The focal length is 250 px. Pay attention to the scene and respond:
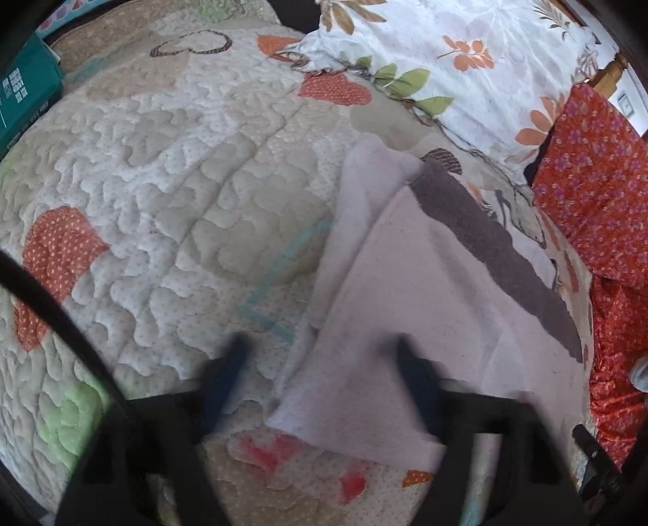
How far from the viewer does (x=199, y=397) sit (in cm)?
6.8

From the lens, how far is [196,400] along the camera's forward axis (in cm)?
6.7

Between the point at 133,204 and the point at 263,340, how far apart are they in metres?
0.111

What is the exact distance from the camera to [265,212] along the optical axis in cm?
15.0

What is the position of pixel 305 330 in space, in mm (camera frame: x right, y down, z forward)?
(-8, 31, 128)

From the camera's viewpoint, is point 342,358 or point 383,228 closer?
point 342,358

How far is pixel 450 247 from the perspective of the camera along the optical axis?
0.166m

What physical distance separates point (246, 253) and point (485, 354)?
0.580 ft

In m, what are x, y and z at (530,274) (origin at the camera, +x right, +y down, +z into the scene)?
(0.236, 0.004, 0.207)

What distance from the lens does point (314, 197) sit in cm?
16.8

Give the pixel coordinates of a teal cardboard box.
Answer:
(28, 93)

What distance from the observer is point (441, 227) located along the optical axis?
0.172 m

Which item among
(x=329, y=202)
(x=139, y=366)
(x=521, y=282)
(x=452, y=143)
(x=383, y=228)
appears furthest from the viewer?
(x=452, y=143)

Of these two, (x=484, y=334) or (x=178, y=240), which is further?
(x=484, y=334)

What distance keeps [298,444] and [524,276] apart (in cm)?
26.0

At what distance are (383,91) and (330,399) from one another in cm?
33.7

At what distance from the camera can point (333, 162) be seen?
186 mm

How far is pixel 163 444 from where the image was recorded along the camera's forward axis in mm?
46
